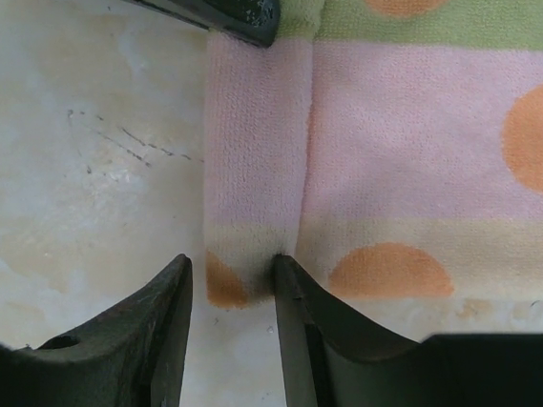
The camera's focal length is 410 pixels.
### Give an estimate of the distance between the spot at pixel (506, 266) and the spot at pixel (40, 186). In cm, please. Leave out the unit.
18.0

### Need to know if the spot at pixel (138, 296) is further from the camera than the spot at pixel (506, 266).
nope

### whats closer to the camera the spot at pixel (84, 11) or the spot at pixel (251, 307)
spot at pixel (84, 11)

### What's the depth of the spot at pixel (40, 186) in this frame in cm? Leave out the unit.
14.4

